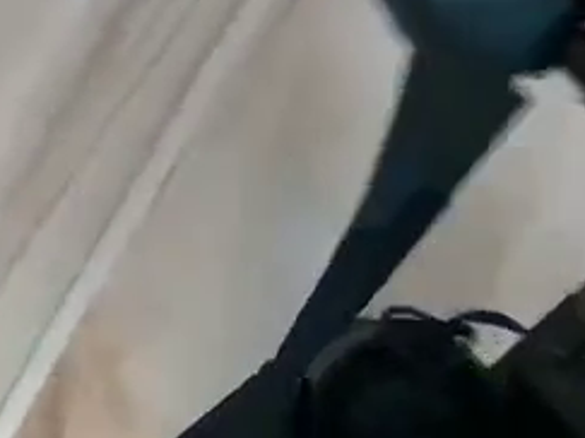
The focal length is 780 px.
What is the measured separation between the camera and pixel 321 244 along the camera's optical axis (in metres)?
0.21

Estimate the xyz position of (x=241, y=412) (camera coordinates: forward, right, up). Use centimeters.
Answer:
(8.7, -0.6, -2.2)

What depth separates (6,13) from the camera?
0.749ft

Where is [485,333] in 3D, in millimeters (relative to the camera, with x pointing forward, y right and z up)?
(207, 52, -31)

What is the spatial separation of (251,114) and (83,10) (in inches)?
2.21

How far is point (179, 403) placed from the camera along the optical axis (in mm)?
204

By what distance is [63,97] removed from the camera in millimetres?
223

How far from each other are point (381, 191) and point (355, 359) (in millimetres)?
47

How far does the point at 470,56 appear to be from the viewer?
0.392ft

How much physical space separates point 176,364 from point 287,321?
0.03 metres

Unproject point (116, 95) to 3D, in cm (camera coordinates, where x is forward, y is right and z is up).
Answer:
(22.3, -4.8, 3.4)

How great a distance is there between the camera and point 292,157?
0.715ft

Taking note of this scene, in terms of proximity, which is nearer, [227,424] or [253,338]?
[227,424]

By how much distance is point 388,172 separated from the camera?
13.6cm

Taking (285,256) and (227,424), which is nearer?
(227,424)

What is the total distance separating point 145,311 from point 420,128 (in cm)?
10.7

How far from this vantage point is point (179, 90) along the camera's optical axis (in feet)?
0.73

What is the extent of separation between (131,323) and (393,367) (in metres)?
0.13

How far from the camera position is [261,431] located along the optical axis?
0.08 meters

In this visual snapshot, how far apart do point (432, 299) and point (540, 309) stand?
0.099 ft
